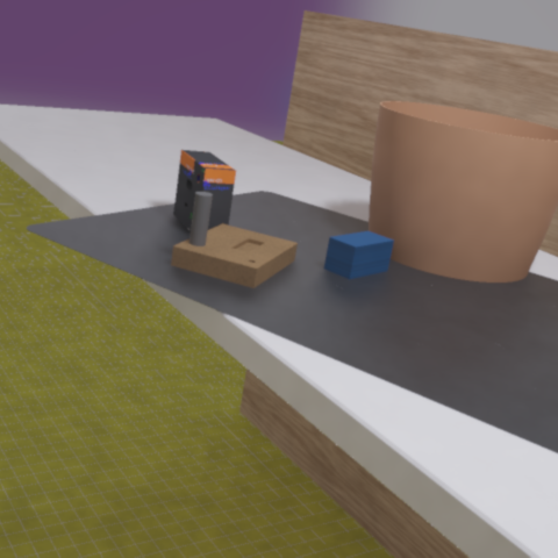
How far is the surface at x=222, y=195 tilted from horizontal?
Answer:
about 90 deg
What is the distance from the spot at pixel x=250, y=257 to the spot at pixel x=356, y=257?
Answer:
about 110 millimeters
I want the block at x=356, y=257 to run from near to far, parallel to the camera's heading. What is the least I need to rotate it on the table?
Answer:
about 39 deg
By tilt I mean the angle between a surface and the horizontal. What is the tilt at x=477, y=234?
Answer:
about 82 deg
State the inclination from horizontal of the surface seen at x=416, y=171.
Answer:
about 85 deg
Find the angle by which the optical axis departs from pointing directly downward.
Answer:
about 72 deg
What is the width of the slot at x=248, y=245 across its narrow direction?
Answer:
about 18 millimeters
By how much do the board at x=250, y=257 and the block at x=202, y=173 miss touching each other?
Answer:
about 6 millimeters
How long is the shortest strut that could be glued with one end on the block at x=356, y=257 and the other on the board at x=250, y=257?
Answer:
about 32 millimeters
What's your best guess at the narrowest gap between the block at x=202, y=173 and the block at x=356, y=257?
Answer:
about 113 millimeters
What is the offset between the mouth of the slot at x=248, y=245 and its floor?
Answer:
about 4 millimeters
